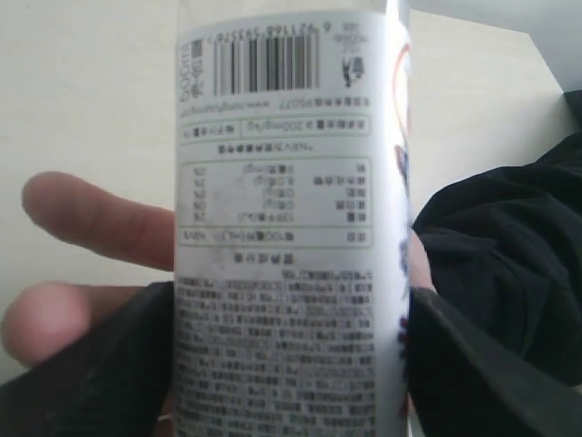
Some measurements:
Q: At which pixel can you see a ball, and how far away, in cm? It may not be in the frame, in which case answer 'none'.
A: none
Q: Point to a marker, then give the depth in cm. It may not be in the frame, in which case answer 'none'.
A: none
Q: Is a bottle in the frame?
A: yes
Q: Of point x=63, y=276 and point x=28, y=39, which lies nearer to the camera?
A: point x=63, y=276
